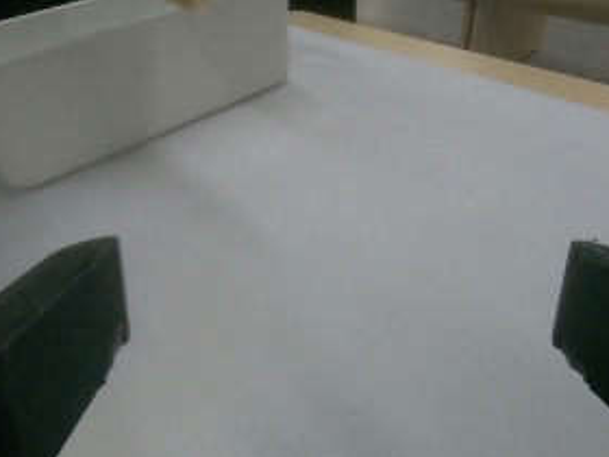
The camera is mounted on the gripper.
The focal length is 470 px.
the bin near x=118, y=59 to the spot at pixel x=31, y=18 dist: 0.127 m
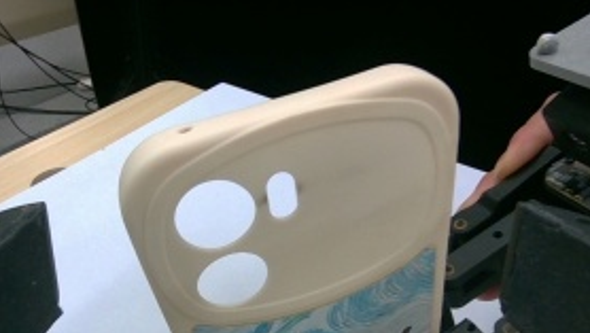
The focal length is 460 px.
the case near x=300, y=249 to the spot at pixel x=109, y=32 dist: 1.387 m
